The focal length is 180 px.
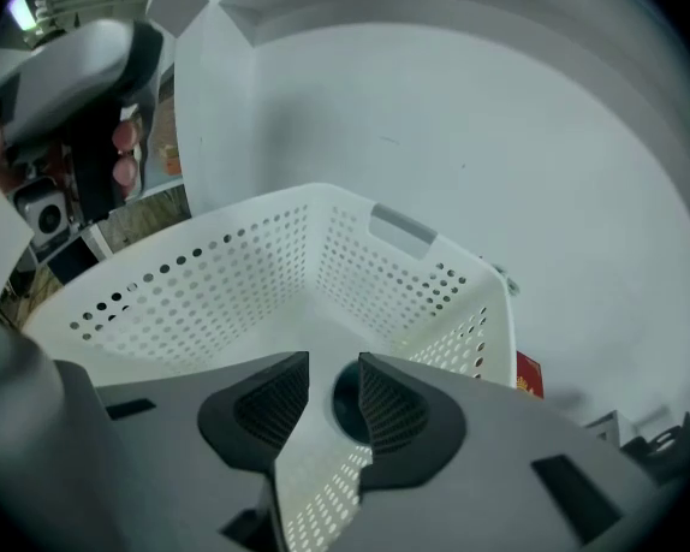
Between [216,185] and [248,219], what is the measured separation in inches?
29.36

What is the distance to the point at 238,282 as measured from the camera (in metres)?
0.200

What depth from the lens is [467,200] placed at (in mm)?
358

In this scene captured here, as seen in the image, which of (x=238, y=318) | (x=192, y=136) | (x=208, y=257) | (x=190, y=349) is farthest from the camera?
(x=192, y=136)

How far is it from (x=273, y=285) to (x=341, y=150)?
1.393 ft

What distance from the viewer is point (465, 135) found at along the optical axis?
28.3cm

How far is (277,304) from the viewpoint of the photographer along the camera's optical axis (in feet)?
0.985

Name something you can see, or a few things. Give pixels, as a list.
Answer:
- cup [344, 399]

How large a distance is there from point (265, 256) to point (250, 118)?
0.736 metres

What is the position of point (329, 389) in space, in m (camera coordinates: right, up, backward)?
(-0.021, -0.169, -0.248)

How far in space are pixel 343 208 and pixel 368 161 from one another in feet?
0.951

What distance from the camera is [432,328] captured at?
24.5 centimetres

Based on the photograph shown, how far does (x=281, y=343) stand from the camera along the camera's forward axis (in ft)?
0.897

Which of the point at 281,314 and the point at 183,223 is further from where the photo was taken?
the point at 281,314

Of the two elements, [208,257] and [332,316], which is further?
[332,316]

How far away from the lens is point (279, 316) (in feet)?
0.984

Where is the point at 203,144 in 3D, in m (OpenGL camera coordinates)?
(-0.547, 0.505, -0.482)

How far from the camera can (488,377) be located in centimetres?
11.1
